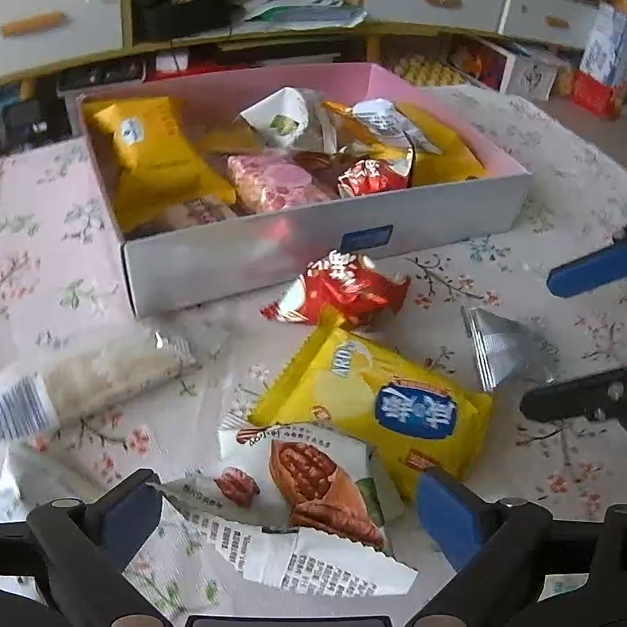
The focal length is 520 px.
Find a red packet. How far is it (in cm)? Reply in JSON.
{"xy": [344, 282], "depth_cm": 21.7}
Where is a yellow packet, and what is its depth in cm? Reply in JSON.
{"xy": [341, 378], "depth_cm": 19.3}
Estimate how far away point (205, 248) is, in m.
0.22
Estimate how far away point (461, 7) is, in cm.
107.0
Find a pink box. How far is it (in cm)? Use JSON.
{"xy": [203, 263], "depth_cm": 23.0}
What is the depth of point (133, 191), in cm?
26.7
